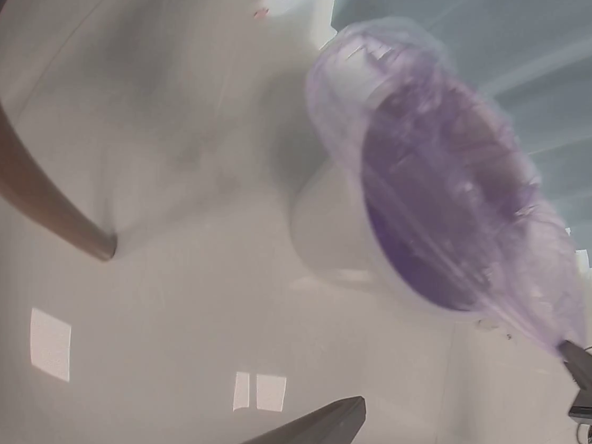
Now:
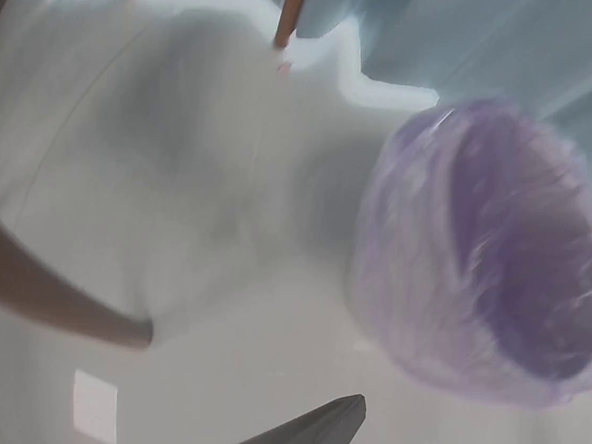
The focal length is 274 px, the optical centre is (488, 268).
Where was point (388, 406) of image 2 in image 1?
[323, 342]
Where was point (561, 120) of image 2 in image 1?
[518, 93]
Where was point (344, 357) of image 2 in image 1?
[283, 285]
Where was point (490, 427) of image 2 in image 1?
[415, 370]
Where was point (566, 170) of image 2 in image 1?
[496, 135]
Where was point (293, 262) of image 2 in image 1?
[247, 195]
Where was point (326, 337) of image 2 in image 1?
[269, 265]
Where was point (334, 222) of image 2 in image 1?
[288, 162]
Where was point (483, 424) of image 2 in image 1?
[409, 366]
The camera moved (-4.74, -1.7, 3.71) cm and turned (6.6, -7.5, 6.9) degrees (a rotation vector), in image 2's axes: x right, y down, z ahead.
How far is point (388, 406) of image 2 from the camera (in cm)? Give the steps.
Same point in image 1: (323, 342)
Lens distortion: too large to triangulate
Depth ≈ 31.2 cm
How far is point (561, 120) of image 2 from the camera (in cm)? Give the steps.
Same point in image 1: (518, 93)
Lens distortion: too large to triangulate
Depth ≈ 45.6 cm
